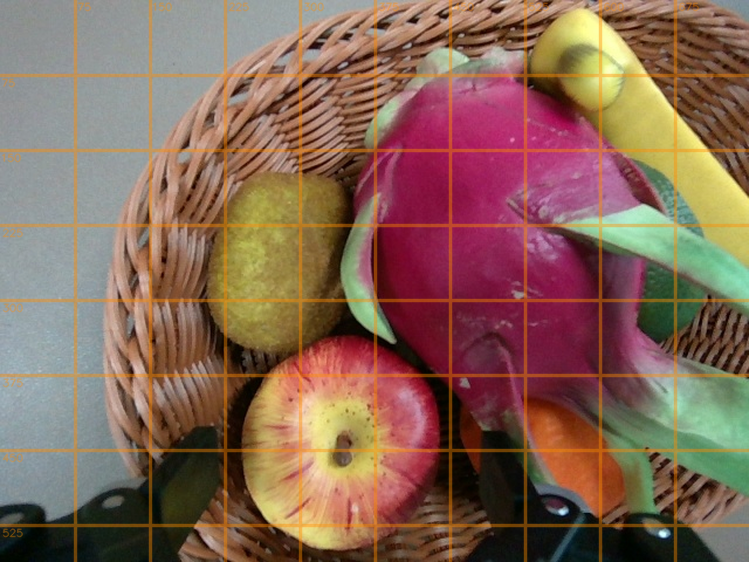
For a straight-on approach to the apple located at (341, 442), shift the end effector 2 millimetres to the left and 13 millimetres up.
